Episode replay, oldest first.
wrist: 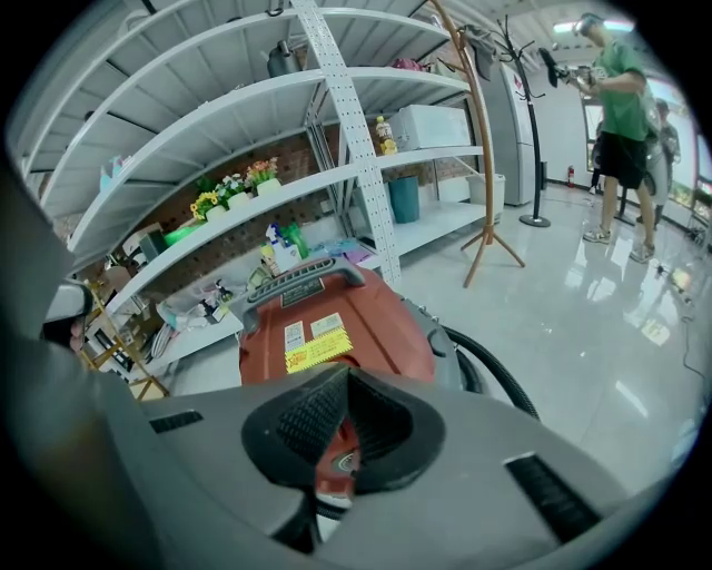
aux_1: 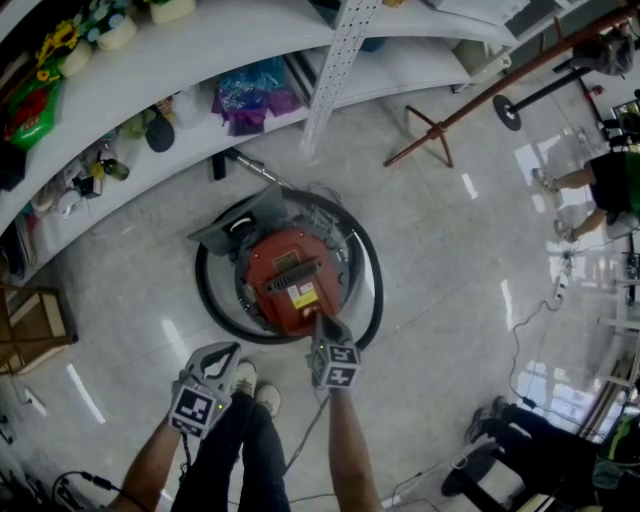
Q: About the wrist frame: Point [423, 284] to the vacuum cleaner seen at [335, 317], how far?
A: Roughly 749 mm
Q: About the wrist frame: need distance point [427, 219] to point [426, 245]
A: Roughly 184 mm
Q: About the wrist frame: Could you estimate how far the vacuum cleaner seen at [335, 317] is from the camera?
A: Roughly 170 mm
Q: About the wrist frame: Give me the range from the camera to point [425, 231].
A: Roughly 898 mm
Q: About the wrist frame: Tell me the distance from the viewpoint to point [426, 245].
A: Roughly 1137 mm
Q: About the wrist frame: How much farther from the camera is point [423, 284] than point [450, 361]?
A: Roughly 640 mm
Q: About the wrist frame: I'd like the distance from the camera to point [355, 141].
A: Roughly 538 mm
